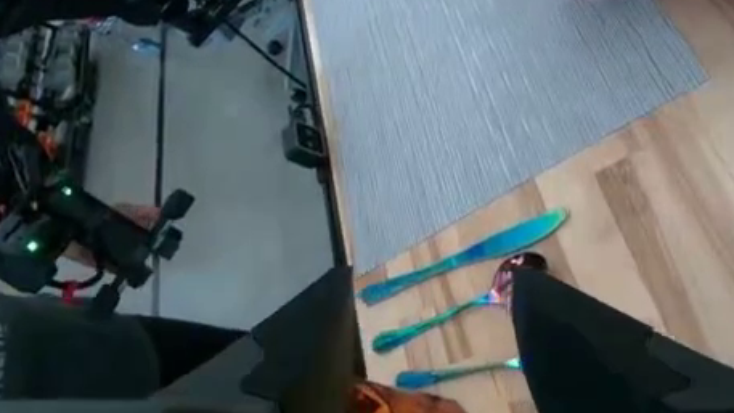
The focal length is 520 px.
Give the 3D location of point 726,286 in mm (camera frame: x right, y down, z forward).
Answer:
(234, 52, 327)

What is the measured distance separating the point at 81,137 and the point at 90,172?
294mm

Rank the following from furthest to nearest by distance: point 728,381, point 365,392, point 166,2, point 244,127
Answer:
point 244,127
point 166,2
point 365,392
point 728,381

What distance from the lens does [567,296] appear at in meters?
0.09

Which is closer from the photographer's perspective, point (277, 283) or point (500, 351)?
point (500, 351)

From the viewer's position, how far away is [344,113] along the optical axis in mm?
646

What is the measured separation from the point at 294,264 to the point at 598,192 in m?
1.61

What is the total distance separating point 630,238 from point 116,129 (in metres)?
3.54

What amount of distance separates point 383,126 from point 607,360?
0.54 m

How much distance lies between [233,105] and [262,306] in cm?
106.4

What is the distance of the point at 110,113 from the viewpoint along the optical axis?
139.91 inches

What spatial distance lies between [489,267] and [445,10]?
0.30 metres

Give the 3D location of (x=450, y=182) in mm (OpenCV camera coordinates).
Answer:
(82, -23, 505)

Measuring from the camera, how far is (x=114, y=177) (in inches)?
125.81

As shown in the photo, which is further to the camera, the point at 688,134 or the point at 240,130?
the point at 240,130

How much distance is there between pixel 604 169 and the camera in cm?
40.3

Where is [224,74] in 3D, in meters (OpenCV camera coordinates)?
(-0.736, -0.683, 2.727)

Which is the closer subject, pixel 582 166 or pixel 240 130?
pixel 582 166

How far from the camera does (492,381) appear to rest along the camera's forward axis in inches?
16.63

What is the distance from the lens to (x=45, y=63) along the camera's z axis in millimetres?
3573

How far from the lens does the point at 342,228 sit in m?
0.59

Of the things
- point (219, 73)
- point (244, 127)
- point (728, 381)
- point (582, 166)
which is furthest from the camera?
point (219, 73)

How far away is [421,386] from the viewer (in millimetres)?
466
